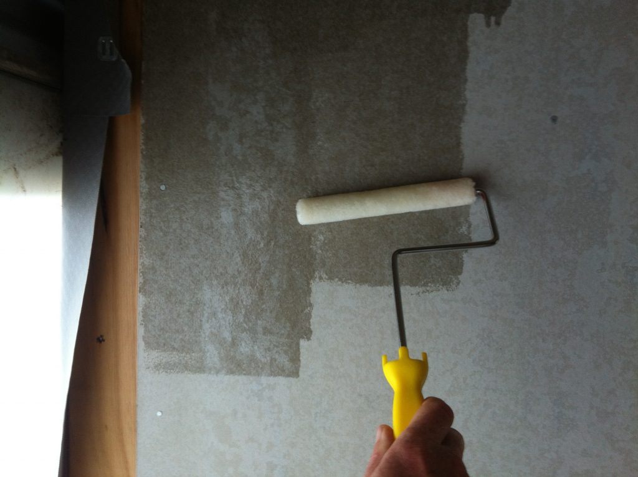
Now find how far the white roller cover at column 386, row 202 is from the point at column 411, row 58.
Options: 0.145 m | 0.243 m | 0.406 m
0.145 m

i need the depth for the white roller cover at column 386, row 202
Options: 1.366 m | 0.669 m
0.669 m

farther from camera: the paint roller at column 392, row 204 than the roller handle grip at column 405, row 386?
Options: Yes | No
Yes

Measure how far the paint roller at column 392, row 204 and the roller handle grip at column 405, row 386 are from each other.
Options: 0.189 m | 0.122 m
0.189 m

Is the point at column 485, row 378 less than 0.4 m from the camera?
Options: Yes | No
No

